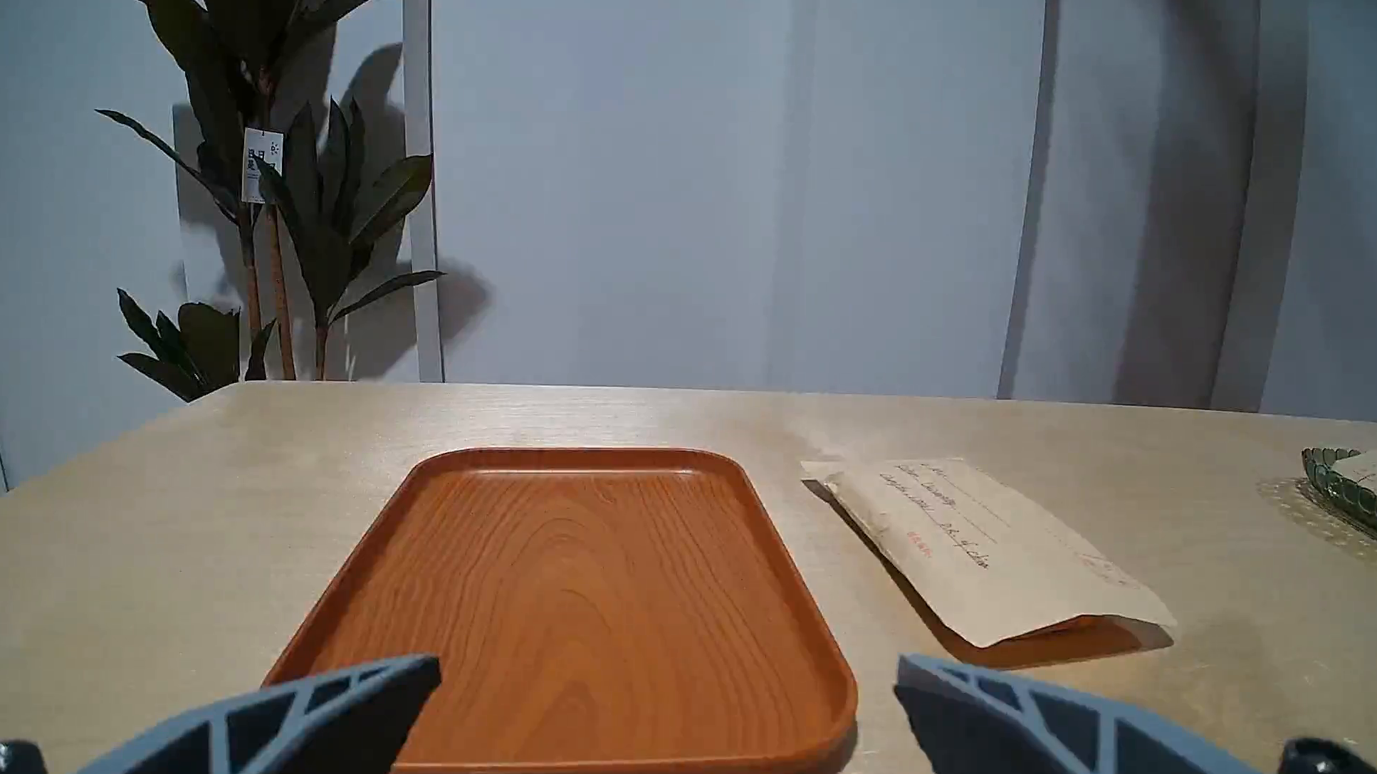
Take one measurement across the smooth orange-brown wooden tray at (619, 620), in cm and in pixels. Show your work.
Real size ≈ 17.3 cm
Edges: (302, 624), (817, 609)
Size in the image = sqrt((817 - 302)^2 + (624 - 609)^2) = 515 px
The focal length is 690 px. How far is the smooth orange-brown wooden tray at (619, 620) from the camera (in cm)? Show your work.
Distance from the camera = focal length * real size / size in the image = 690 * 17.3 / 515 = 23.2 cm
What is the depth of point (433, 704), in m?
0.197
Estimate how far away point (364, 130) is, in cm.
127.8
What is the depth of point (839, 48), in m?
1.335
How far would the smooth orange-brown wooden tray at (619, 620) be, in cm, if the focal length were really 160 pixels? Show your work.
Distance from the camera = focal length * real size / size in the image = 160 * 17.3 / 515 = 5.4 cm
